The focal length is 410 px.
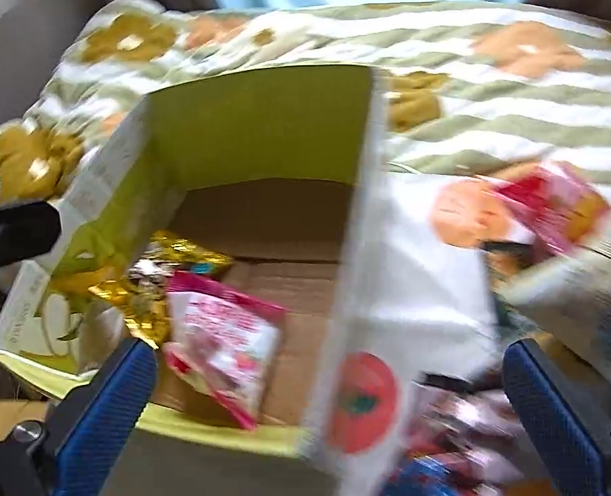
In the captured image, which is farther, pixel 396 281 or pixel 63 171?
pixel 63 171

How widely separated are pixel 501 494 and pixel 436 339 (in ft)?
0.439

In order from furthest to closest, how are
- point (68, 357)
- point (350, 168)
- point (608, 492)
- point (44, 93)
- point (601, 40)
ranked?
point (44, 93), point (601, 40), point (350, 168), point (68, 357), point (608, 492)

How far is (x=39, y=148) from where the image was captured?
812 millimetres

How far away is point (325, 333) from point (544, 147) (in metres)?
0.541

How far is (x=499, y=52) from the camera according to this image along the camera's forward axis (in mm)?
786

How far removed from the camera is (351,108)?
348 millimetres

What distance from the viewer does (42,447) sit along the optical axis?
64mm

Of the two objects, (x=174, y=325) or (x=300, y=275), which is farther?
(x=300, y=275)

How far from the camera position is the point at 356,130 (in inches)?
14.16

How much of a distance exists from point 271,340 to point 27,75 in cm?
124.6

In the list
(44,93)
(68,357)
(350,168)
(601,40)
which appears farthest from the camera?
(44,93)

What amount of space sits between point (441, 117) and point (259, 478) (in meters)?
0.652

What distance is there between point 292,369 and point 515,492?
0.179 meters

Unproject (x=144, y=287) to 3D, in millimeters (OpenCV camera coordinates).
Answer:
(-129, 32, 313)

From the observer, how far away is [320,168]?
397 mm

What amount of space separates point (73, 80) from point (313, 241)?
3.140 feet

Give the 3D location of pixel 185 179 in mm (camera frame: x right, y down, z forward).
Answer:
(-133, -75, 439)

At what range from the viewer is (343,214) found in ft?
1.223

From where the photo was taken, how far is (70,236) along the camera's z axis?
0.310 metres

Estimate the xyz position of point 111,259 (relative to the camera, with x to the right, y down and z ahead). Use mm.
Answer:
(-179, 12, 354)

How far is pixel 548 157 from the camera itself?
0.593 meters

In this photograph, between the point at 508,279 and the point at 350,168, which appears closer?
the point at 508,279
